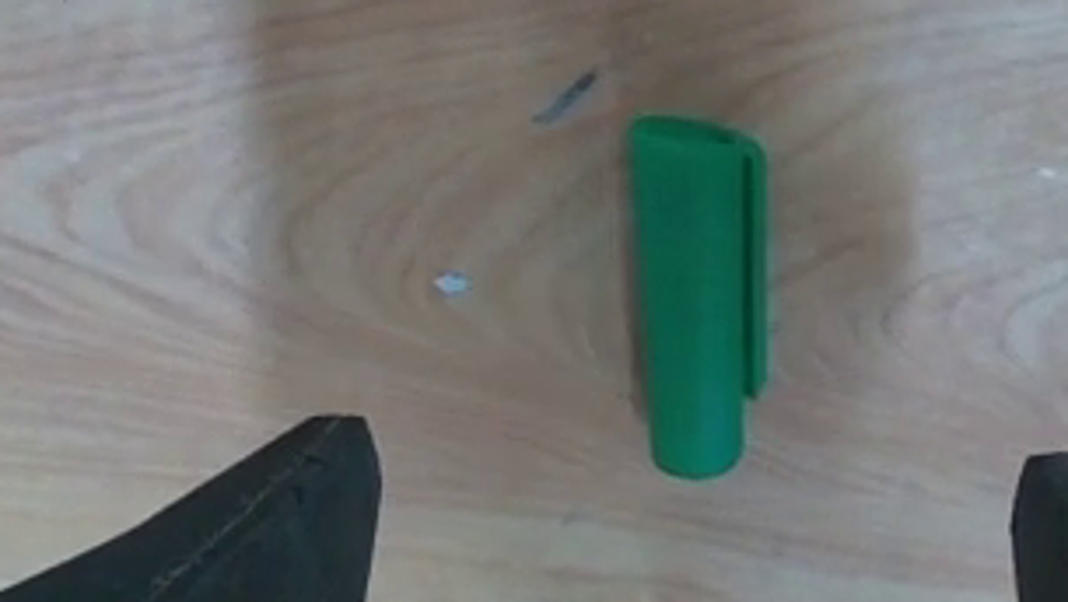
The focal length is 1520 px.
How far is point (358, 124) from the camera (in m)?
0.162
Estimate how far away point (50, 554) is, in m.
0.183
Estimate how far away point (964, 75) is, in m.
0.164
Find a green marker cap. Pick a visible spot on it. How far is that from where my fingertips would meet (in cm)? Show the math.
Where the fingertips would meet: at (688, 473), depth ≈ 14.9 cm
Green marker cap: at (695, 162), depth ≈ 15.8 cm
Ahead = object depth − fingertip depth = 15.8 − 14.9 = 0.9 cm
Right of the fingertips ≈ 0.1 cm
Down from the fingertips ≈ -3.1 cm
Total distance = √(ahead² + right² + down²) = √(0.9² + 0.1² + (-3.1)²) = 3.2 cm
